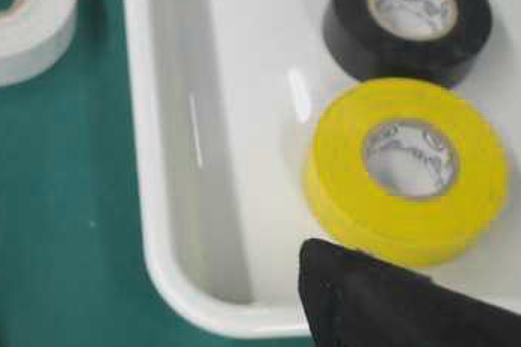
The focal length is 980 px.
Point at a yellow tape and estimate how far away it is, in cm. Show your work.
Location: (411, 231)
Endpoints: (313, 140), (503, 203)
Span in pixels = √((503 - 313)² + (203 - 140)²) = 200 px
Actual span ≈ 7.4 cm
Distance = focal length × actual span / span in pixels = 980 × 7.4 / 200 = 36.3 cm
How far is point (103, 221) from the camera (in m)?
0.370
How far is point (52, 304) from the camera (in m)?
0.351
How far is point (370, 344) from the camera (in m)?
0.118
